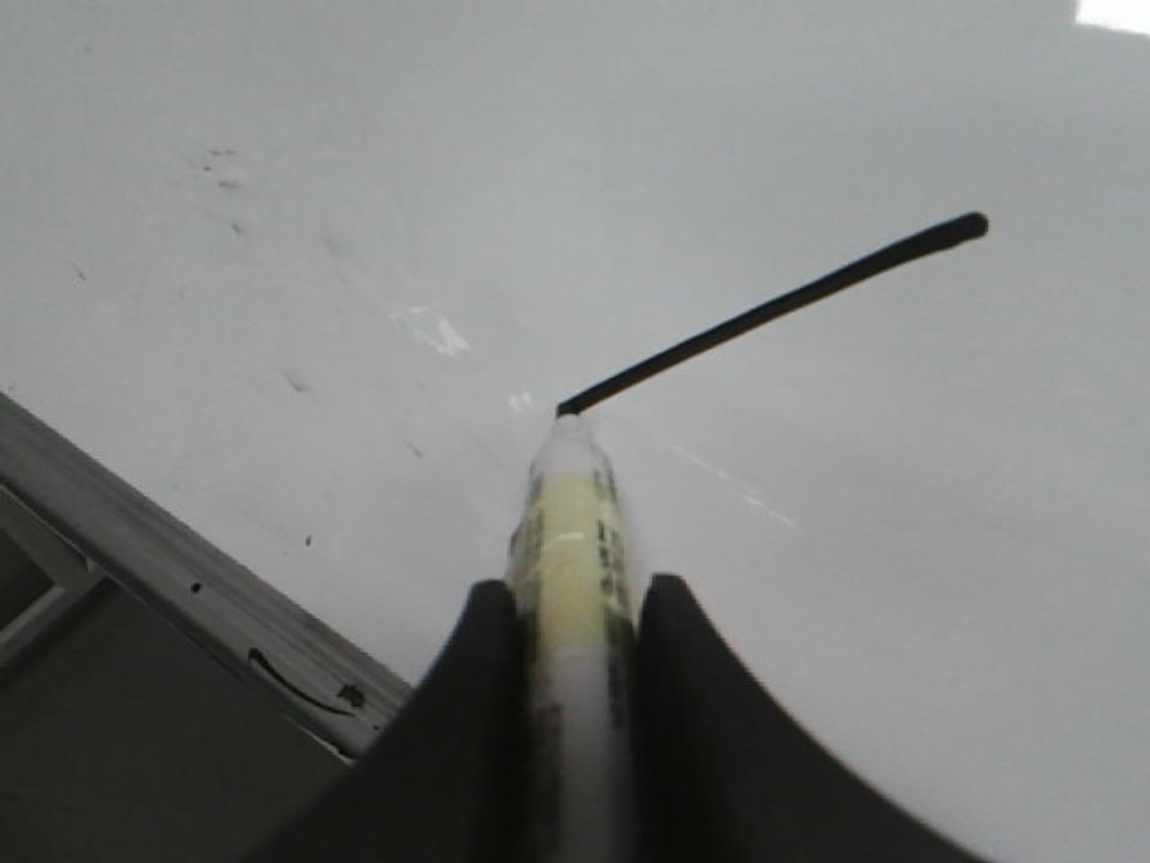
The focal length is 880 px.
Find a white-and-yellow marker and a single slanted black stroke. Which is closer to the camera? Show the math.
White-and-yellow marker: pixel (572, 522), depth ≈ 12.8 cm
Single slanted black stroke: pixel (773, 311), depth ≈ 16.7 cm
Compare the depths: 12.8 < 16.7
Closer: white-and-yellow marker
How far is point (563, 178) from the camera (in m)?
0.186
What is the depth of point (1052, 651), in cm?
14.7
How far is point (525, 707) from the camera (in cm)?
9.3
